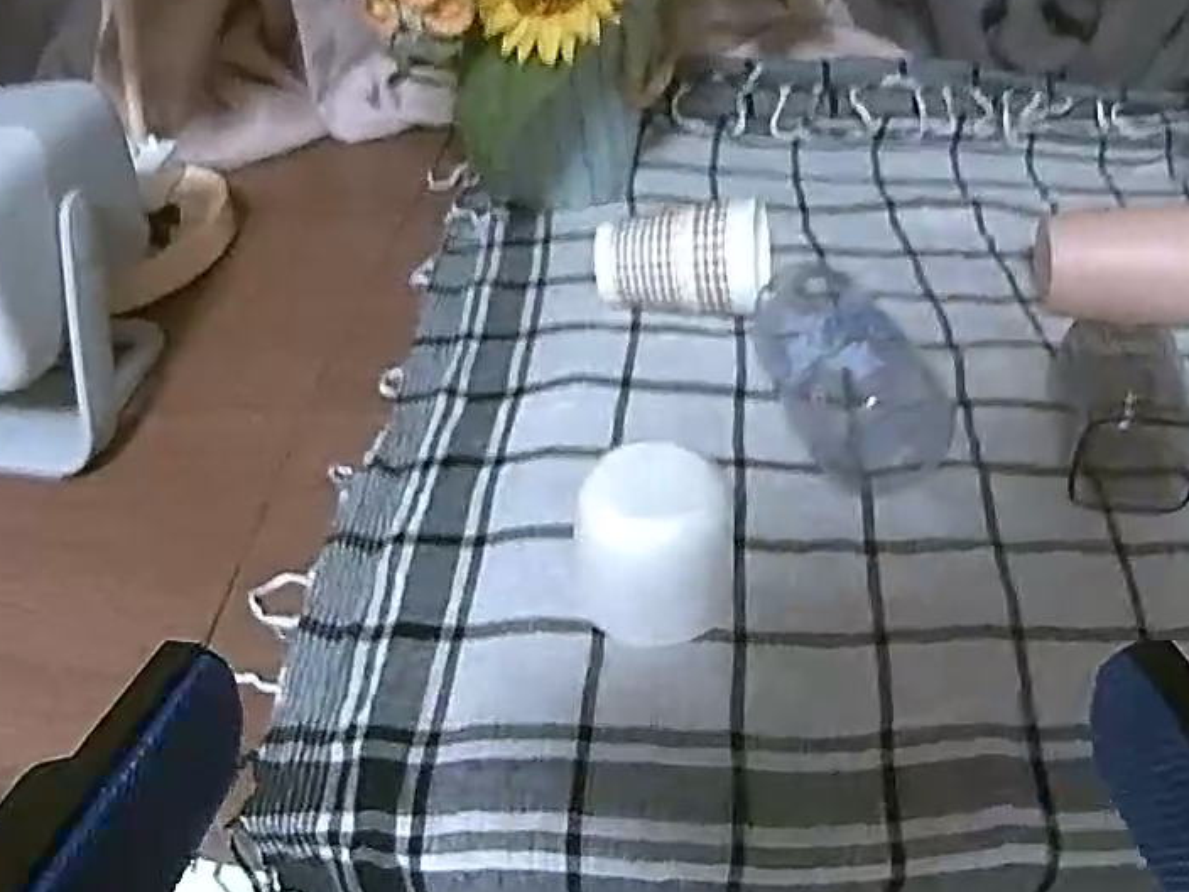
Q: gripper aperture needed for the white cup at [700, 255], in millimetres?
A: approximately 60 mm
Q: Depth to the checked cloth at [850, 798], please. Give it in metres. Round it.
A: approximately 0.35 m
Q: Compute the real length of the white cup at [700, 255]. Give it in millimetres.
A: approximately 99 mm
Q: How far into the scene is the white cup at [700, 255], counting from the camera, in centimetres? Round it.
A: approximately 56 cm
